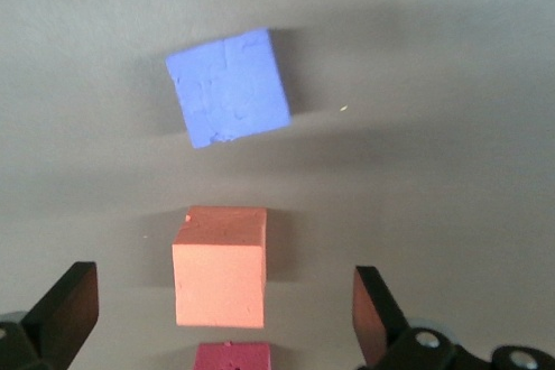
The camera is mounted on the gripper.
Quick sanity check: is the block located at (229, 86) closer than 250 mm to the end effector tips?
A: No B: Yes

B

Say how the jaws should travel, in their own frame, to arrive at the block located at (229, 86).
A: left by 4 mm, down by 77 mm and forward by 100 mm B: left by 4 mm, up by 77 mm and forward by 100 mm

B

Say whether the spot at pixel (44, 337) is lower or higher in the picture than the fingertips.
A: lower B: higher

A

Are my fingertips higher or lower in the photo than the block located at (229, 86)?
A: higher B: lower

B

